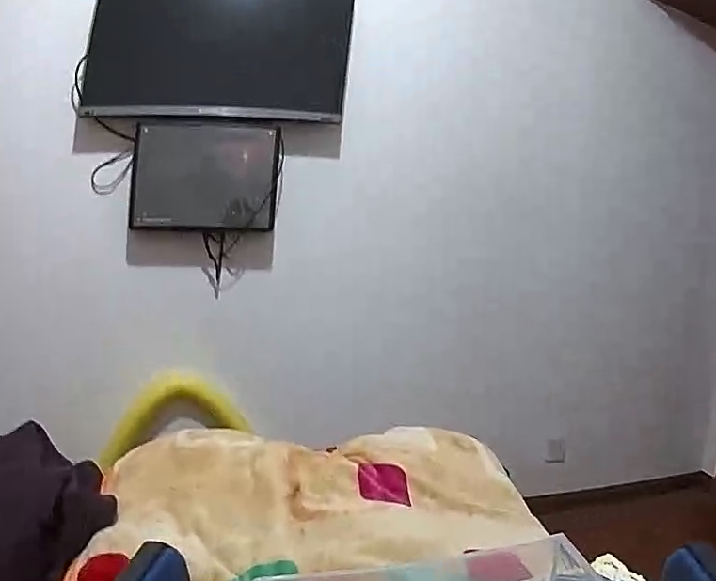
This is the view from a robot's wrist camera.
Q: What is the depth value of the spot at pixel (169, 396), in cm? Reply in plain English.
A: Roughly 153 cm.
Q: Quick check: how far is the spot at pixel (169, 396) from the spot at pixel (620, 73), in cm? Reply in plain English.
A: 182 cm
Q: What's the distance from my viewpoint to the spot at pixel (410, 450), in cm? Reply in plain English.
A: Estimated at 95 cm.
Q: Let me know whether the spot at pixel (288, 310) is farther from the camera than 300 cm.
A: No
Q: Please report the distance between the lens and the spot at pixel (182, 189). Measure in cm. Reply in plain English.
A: It's about 145 cm away.
